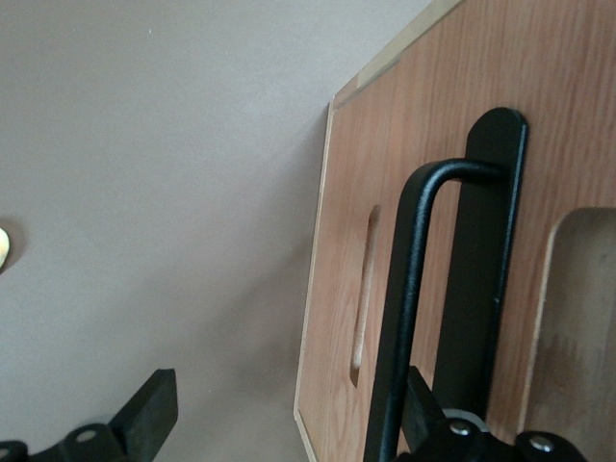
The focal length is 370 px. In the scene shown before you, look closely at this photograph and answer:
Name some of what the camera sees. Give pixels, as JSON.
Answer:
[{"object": "thin black wire handle", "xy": [405, 308]}]

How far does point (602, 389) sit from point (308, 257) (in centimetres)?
29.4

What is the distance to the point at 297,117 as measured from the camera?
370mm

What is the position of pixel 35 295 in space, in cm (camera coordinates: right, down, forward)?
(-24.6, 5.2, 33.1)

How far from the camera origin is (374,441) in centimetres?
13.3

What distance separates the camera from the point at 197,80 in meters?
0.347

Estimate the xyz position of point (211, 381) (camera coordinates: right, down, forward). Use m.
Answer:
(-0.100, 0.146, 0.374)

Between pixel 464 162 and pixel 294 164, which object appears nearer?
pixel 464 162

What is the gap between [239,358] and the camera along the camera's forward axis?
37.8 cm

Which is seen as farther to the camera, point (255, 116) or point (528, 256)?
point (255, 116)

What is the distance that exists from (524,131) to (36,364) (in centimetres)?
41.3

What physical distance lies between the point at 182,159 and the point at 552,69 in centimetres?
30.6

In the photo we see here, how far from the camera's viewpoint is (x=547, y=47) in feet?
0.391

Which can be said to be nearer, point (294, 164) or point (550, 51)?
point (550, 51)

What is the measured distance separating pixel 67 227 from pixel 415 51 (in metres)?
0.318

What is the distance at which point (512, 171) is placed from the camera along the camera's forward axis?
12.4cm

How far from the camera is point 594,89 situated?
0.102 metres

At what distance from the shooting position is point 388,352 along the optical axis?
0.130 m
